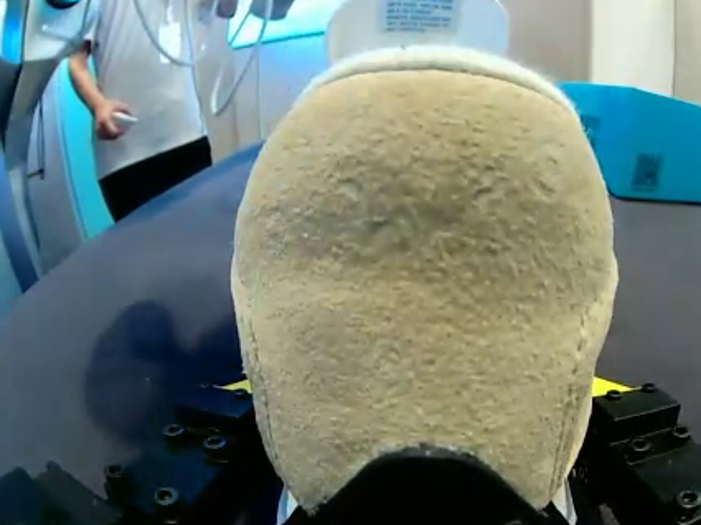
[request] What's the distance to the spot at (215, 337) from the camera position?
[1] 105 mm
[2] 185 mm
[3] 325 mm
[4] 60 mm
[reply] 2
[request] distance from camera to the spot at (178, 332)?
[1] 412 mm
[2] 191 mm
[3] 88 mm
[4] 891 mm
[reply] 2
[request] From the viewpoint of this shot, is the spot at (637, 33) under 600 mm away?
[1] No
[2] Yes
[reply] 1
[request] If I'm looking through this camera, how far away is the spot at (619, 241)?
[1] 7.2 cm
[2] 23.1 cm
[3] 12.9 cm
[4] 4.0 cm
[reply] 2
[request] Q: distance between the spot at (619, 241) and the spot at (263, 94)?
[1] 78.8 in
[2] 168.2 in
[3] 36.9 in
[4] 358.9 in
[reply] 1
